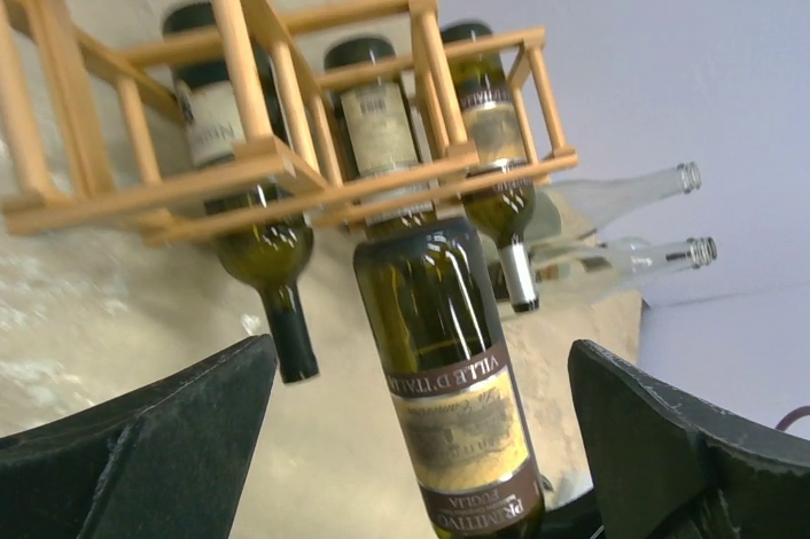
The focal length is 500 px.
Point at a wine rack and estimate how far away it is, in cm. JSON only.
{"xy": [25, 10], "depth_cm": 23.6}
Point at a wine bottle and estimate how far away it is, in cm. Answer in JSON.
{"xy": [498, 206], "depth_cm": 48.7}
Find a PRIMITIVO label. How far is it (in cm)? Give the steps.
Location: (458, 407)
Endpoints: (412, 460), (525, 429)
Apparent size = √((525 − 412)² + (460 − 429)²) = 117 px
Actual size ≈ 6.7 cm
Distance from the camera = focal length × actual size ÷ apparent size = 500 × 6.7 ÷ 117 = 28.6 cm
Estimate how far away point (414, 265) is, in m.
0.260
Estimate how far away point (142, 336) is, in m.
0.386
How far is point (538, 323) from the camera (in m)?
0.795
